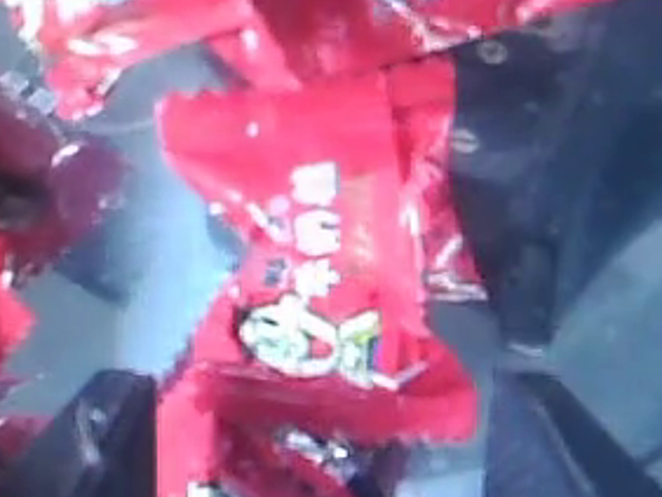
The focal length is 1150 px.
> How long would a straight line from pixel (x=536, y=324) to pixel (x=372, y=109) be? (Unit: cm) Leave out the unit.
3.9
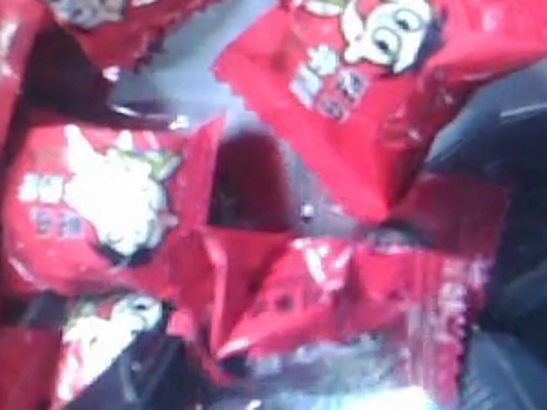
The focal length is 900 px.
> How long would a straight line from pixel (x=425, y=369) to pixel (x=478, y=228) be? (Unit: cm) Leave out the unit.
1.9
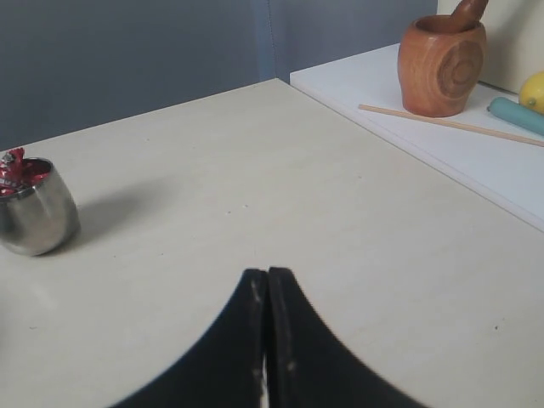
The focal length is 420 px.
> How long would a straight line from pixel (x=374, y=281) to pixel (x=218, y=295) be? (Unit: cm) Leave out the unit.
12.8
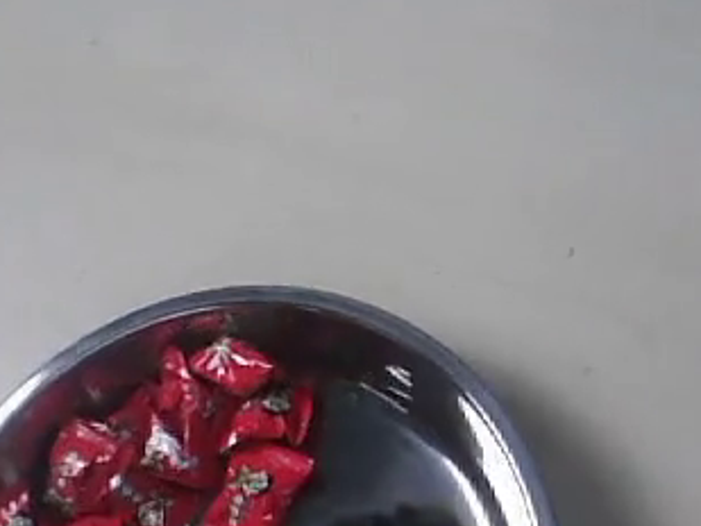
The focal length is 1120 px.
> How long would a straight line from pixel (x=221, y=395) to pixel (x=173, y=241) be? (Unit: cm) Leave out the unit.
9.7
